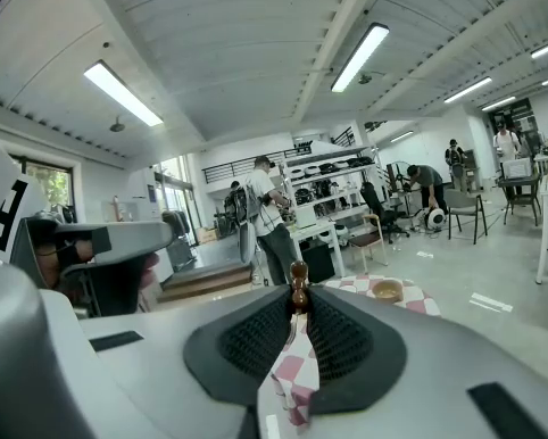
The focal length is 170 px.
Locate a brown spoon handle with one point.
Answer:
(298, 284)

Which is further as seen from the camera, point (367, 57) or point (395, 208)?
point (395, 208)

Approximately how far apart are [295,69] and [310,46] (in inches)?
17.16

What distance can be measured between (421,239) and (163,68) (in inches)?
167.46

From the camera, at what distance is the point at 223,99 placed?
86.61 inches

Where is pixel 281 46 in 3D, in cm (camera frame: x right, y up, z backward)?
(-0.1, 192.2, -135.1)

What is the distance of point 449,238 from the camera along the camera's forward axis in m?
1.743

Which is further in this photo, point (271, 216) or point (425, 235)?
point (425, 235)

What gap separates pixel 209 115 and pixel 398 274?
3.650m

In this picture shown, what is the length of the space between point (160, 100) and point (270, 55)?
1566 millimetres

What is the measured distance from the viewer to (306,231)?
1988 mm

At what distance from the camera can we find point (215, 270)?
3469 millimetres

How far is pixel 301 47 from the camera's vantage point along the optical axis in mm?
1383

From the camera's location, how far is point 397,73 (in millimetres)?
1833

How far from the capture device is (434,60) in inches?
49.16

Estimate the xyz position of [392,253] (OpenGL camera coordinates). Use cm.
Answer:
(175.5, -56.2, -220.4)

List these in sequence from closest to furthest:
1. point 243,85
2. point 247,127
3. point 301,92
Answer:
point 243,85
point 301,92
point 247,127

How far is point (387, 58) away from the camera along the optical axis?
4.919ft

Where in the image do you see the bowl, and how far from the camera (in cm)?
(387, 289), 58.0 cm
